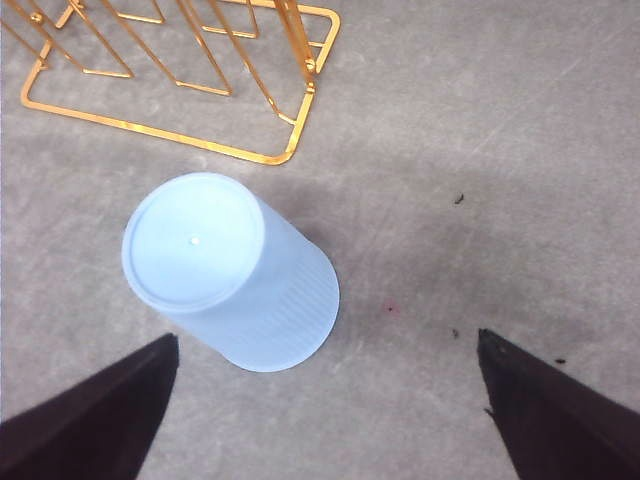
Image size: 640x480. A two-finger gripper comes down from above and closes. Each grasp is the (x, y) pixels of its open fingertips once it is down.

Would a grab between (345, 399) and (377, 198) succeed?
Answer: No

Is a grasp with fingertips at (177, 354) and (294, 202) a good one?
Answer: Yes

